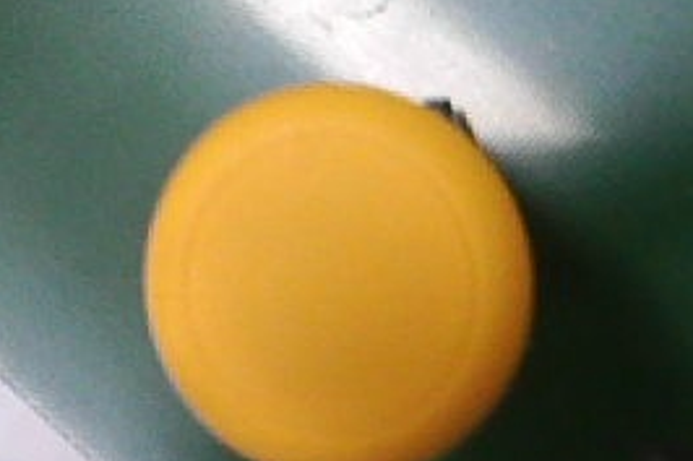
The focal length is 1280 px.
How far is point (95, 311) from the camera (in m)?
0.205
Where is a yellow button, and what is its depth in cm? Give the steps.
Pixel: (339, 266)
Edge pixels: (147, 283), (532, 283)
Span in pixels = 532 − 147 = 385 px
Real span ≈ 3.8 cm
Distance from the camera = focal length × real span ÷ span in pixels = 1280 × 3.8 ÷ 385 = 12.6 cm
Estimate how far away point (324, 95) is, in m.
0.124
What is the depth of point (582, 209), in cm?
19.1
